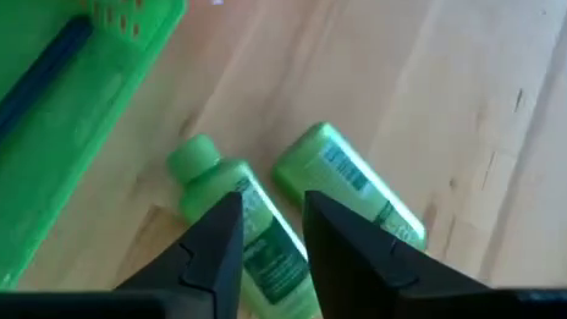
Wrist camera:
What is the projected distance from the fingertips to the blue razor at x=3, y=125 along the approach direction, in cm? 6.9 cm
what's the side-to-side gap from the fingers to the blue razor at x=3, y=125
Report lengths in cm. Left by 11.7 cm
